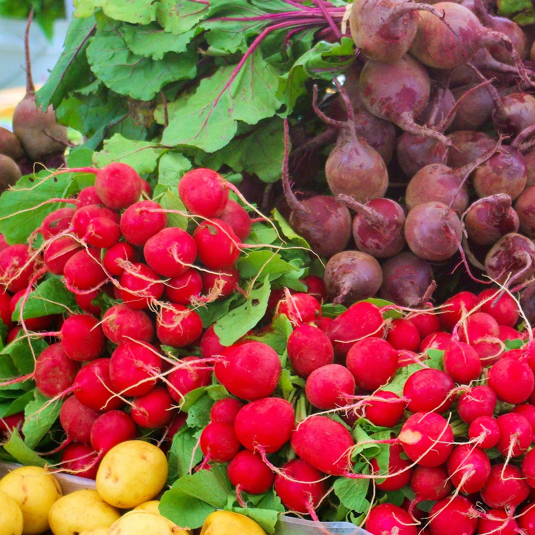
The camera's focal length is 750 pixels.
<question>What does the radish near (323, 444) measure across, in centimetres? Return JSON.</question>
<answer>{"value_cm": 3.1}</answer>
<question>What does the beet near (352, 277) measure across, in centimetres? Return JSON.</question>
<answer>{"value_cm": 4.6}</answer>
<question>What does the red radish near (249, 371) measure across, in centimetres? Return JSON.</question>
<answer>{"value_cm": 3.7}</answer>
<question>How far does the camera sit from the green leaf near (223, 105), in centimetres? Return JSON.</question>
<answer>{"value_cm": 67.9}</answer>
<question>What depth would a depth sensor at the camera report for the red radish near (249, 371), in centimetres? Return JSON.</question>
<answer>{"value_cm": 47.8}</answer>
